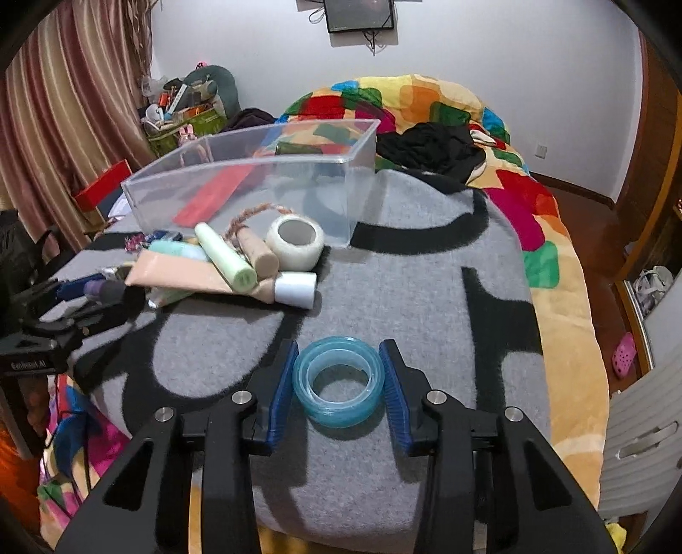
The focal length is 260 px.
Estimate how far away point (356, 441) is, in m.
0.103
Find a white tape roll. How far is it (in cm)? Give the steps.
Position in the image: (292, 233)
Edges: (266, 235), (321, 253)
Span in pixels = √((321 - 266)² + (253 - 235)²) = 58 px
Actual span ≈ 3.8 cm
Distance from the camera = focal length · actual span / span in pixels = 260 · 3.8 / 58 = 17.0 cm
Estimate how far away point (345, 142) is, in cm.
28.5
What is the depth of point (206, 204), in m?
0.207
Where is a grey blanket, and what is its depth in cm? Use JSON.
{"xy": [429, 274], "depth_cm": 17.7}
